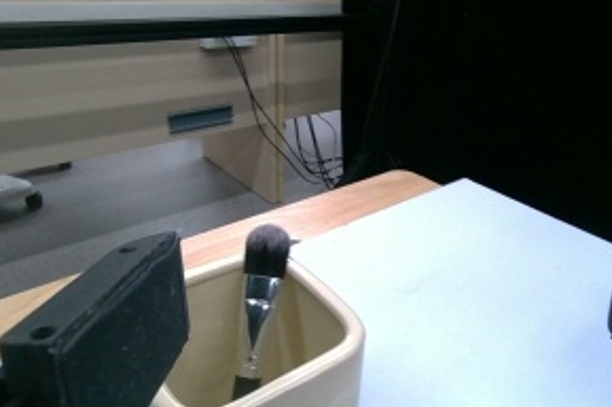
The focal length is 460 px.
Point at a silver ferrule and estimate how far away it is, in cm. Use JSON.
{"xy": [261, 287], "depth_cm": 20.7}
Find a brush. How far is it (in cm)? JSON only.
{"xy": [267, 246], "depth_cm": 20.6}
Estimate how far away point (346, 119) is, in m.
1.395
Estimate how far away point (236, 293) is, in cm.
21.9
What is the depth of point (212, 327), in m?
0.217
